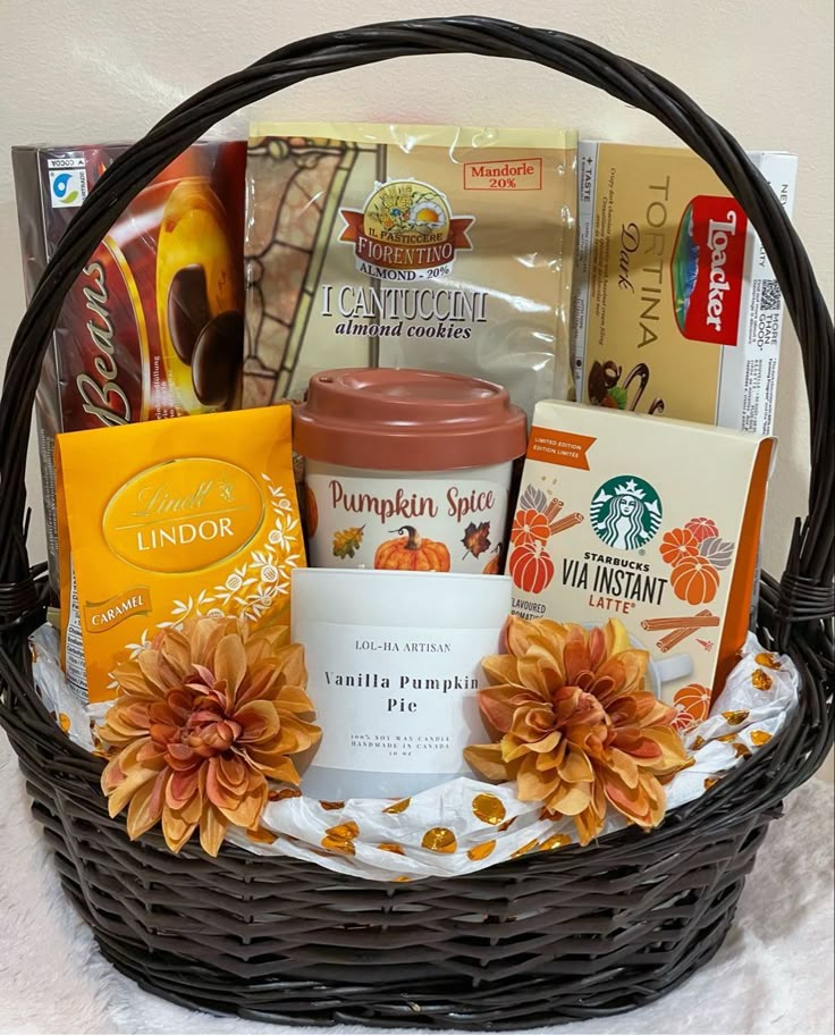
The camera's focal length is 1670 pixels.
Estimate the distance that separates the yellow candy bag at [171, 532] and the starbucks via box at [643, 536]. Answer in millimeters.
198
Say how far the copper cup lid at [407, 421] is from the loacker tortina box at [674, 288]. Answer in millimeters.
143
Find the depth of the copper cup lid. Answer in millimeters.
681
I need to know: is the loacker tortina box at [674, 288] over 1300 millimetres from the camera? Write 1 for yes and 0 for no.
0
